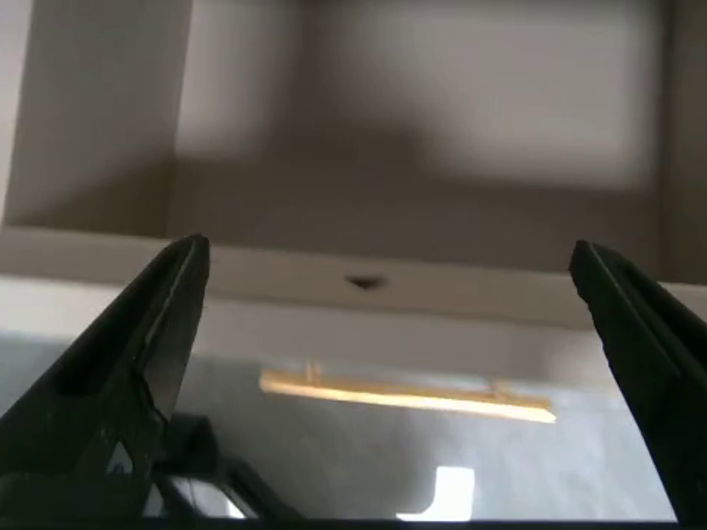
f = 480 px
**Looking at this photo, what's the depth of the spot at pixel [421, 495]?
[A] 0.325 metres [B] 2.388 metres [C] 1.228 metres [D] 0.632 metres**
[D]

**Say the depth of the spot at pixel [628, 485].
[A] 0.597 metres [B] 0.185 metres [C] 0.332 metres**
[A]

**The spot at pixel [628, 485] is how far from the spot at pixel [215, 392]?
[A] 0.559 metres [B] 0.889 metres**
[A]

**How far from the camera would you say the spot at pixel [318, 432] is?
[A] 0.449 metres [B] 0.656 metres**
[B]

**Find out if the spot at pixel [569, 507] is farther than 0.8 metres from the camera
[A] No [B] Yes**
[A]

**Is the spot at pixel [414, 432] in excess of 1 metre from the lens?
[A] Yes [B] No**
[B]

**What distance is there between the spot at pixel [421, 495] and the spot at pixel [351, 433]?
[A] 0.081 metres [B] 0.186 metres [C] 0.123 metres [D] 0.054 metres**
[C]

